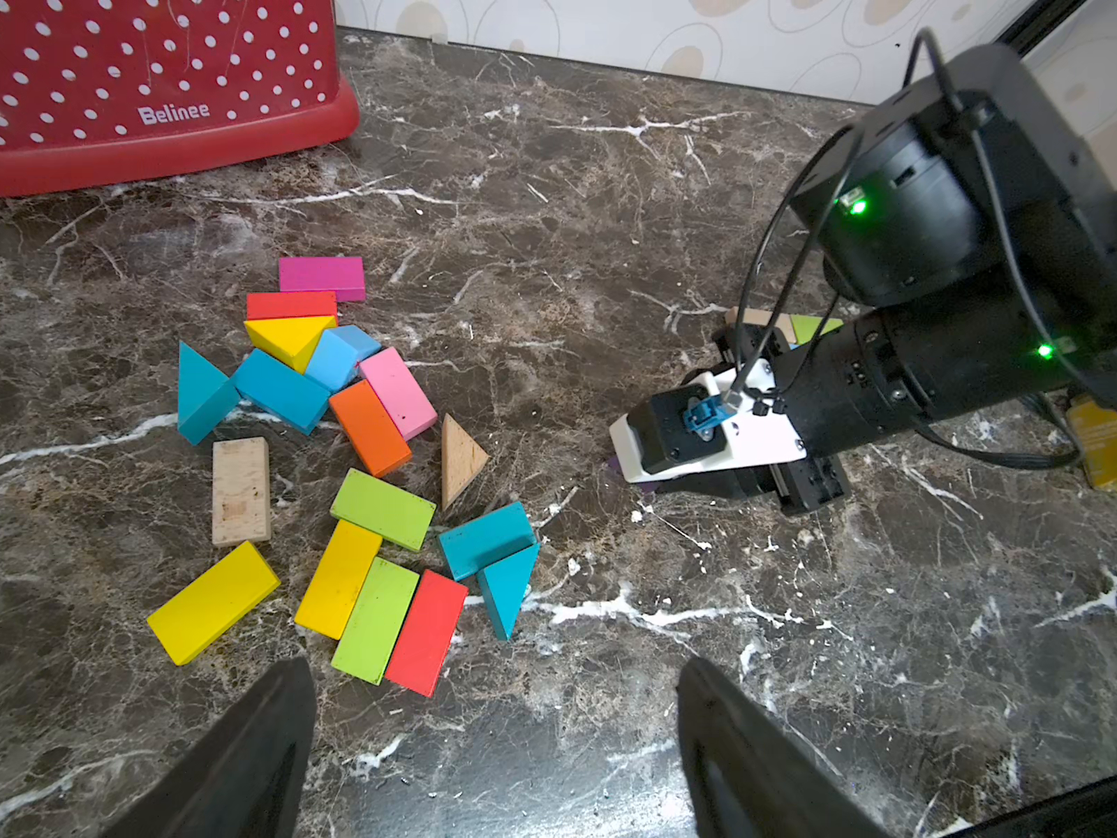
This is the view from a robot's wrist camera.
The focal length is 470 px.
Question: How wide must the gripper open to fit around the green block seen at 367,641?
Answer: 3 cm

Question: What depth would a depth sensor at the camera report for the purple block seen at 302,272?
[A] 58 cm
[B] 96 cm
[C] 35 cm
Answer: [C]

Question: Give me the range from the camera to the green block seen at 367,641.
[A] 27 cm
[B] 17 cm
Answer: [A]

